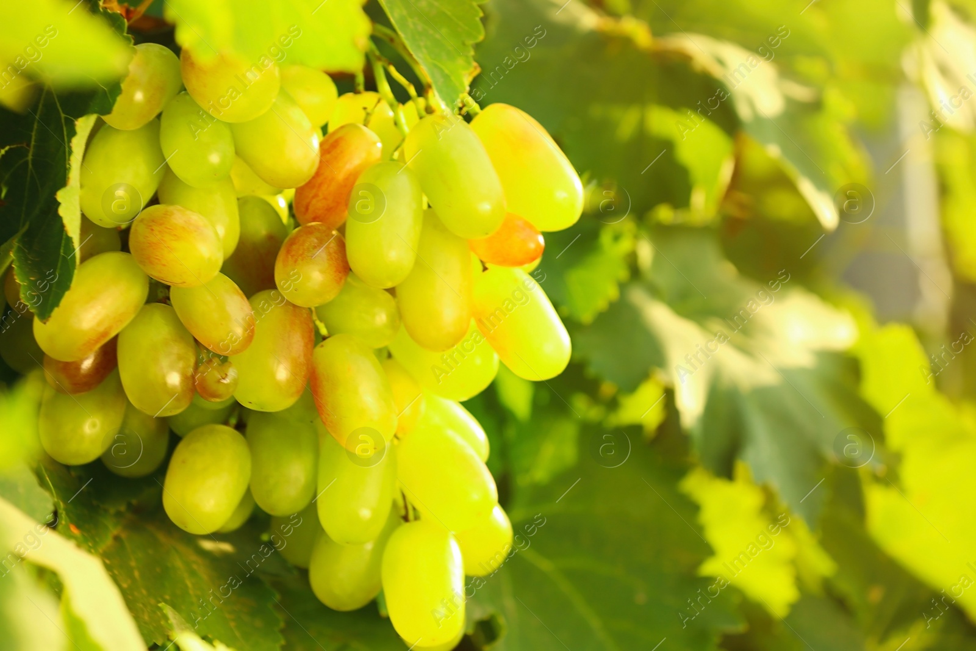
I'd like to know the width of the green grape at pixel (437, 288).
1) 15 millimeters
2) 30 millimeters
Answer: 1) 15 millimeters
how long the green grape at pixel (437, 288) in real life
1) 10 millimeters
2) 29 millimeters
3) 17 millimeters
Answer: 2) 29 millimeters
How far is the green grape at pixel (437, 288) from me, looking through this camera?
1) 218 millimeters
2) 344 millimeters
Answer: 1) 218 millimeters
